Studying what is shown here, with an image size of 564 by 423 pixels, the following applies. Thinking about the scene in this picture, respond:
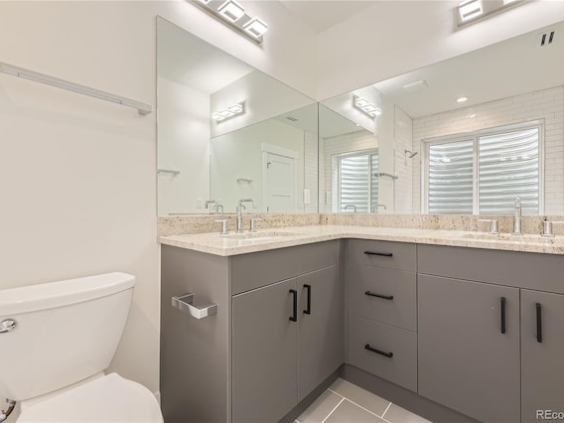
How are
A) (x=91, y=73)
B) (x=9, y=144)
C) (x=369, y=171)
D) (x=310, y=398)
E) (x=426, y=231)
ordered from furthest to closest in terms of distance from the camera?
(x=369, y=171) > (x=426, y=231) > (x=310, y=398) > (x=91, y=73) > (x=9, y=144)

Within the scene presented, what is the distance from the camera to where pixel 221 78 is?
1.73 meters

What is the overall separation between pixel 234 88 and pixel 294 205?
99 centimetres

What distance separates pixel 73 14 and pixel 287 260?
55.0 inches

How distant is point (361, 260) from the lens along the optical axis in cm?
161

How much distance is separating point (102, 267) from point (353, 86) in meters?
2.19

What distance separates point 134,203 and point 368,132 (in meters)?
1.83

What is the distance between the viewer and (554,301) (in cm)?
106

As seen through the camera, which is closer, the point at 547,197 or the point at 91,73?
the point at 91,73

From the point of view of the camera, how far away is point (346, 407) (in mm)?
1463

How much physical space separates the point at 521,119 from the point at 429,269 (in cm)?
109

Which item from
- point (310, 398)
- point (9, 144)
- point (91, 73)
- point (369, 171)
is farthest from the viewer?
point (369, 171)

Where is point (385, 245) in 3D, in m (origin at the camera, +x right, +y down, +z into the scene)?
(0.58, 0.19, 1.51)

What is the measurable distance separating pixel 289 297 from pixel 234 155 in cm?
101

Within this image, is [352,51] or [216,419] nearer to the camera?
[216,419]

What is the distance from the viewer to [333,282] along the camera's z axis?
1.59m

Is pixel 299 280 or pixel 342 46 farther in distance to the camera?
pixel 342 46

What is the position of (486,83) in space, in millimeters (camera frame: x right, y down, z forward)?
(1293, -807, 1712)

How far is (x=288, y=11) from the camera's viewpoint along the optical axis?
223 centimetres

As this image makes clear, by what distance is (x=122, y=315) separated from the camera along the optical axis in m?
1.08

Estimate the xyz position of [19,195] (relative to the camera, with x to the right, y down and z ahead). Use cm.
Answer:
(-98, -6, 101)

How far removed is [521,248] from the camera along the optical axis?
3.65ft

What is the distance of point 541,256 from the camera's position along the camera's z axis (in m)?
1.09
